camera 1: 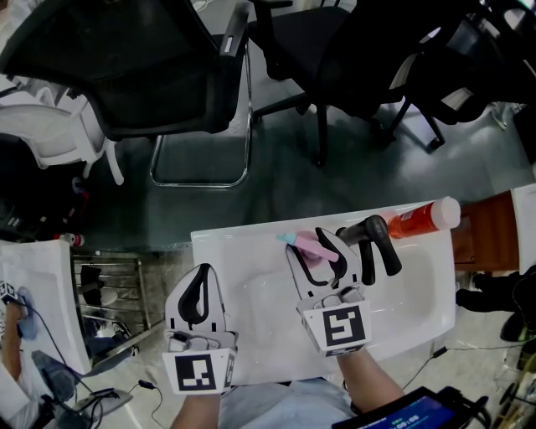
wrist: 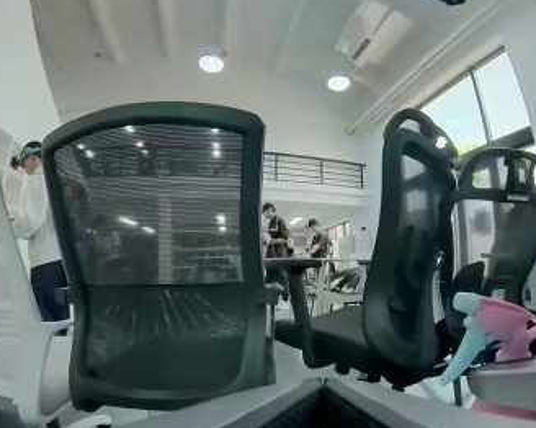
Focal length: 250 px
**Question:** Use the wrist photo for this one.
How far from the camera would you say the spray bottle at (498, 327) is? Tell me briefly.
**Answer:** Roughly 0.4 ft from the viewpoint.

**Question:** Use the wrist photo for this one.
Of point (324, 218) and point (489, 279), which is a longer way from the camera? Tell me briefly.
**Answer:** That's point (324, 218).

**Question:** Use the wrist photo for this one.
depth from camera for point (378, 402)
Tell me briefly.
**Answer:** 0.2 ft from the camera.

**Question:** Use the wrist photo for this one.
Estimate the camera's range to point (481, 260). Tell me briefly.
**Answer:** It's 2.2 ft away.

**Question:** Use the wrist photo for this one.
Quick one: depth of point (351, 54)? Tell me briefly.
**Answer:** It's 12.7 ft away.

